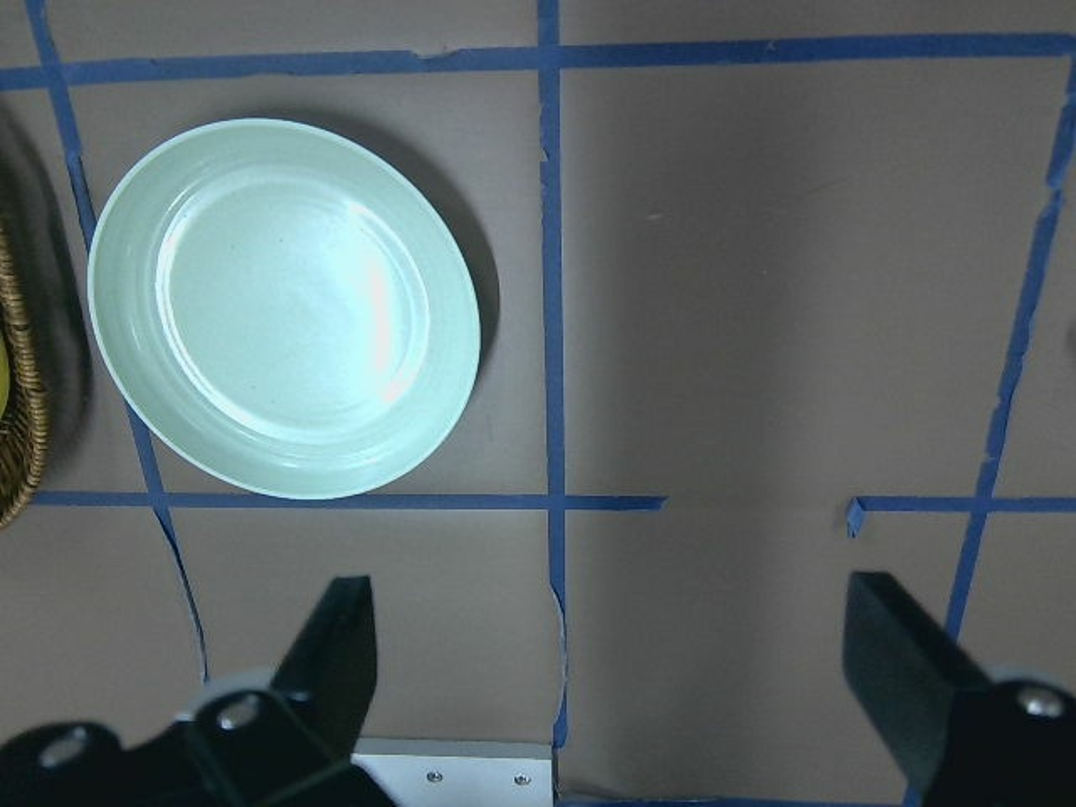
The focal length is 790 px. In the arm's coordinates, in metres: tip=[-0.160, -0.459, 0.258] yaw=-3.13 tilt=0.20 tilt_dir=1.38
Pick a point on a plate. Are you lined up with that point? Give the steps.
Plate: pixel (286, 311)
Spot straight below the gripper: (603, 278)
Gap right in the image ~ -0.164 m
Gap up in the image ~ -0.015 m
Image right, in the arm's axes = (cos(yaw), sin(yaw)) = (cos(-3.13), sin(-3.13)) = (-1.000, -0.012)
Image up, in the arm's axes = (-sin(yaw), cos(yaw)) = (0.012, -1.000)
Move = gap right * image right + gap up * image up = -0.164 * (-1.000, -0.012) + (-0.015) * (0.012, -1.000) = (0.164, 0.017) m
Goal = tip + move = (-0.160, -0.459) + (0.164, 0.017) = (0.004, -0.442) m
Distance to move = sqrt(0.164**2 + 0.017**2) = 0.165 m
Lined up (within 0.02 m)? 0.165 >= 0.02, so no
